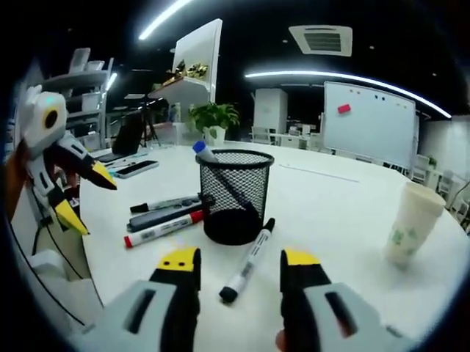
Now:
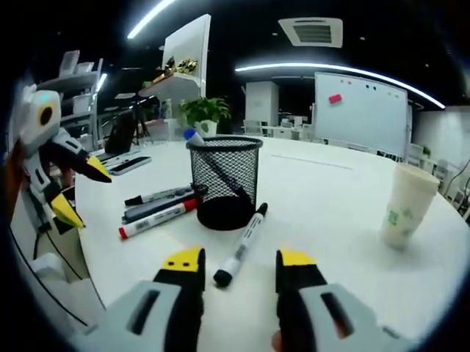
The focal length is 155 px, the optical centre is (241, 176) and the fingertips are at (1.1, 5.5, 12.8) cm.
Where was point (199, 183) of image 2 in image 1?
[207, 194]
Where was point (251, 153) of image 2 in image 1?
[262, 171]
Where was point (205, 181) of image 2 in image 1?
[213, 193]
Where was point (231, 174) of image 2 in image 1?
[240, 189]
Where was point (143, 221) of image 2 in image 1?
[149, 230]
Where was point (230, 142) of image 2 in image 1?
[240, 156]
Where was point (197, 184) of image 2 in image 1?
[205, 195]
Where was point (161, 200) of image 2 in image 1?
[168, 210]
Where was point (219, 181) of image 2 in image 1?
[228, 194]
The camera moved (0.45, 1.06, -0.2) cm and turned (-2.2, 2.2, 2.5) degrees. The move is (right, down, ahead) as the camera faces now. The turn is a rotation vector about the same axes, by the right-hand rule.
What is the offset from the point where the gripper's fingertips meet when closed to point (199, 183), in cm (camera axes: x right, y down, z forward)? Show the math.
Same point in image 1: (207, 194)
Lens distortion: small
Without the rotation = (207, 194) rotated by (2.2, -2.2, -2.5) degrees = (202, 190)
Shift in y = 190 - 183 = 7 px, too small to triangulate
Depth by eye ≈ 16.0 cm
Right of the camera ≈ -4.5 cm
Down from the camera ≈ 0.8 cm
From the fingertips = (right, down, depth) - fingertips = (-4.5, 0.8, 16.0) - (1.1, 5.5, 12.8) = (-5.6, -4.7, 3.2) cm
Would closing now pinch that exact spot? no
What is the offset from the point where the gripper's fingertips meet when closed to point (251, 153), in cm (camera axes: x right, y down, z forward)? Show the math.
Same point in image 1: (262, 171)
Lens distortion: small
Without the rotation = (262, 171) rotated by (2.2, -2.2, -2.5) degrees = (256, 164)
Shift in y = 164 - 153 = 11 px
Pixels from centre = 164 - 176 = -12 px
Depth = (focal length × move down - pixels from centre × move ahead) / shift = (155 × 1.06 - (-12) × (-0.2)) / 11 = (164.3 - 2.4) / 11 = 161.9 / 11 = 14.7 cm
Right of the camera = (x - centre x) × depth / focal length = (251 - 241) × 14.7 / 155 = 0.9 cm
Down from the camera = (y - centre y) × depth / focal length = (153 - 176) × 14.7 / 155 = -2.2 cm
From the fingertips = (right, down, depth) - fingertips = (0.9, -2.2, 14.7) - (1.1, 5.5, 12.8) = (-0.2, -7.7, 1.9) cm
Would closing now pinch that exact spot? no
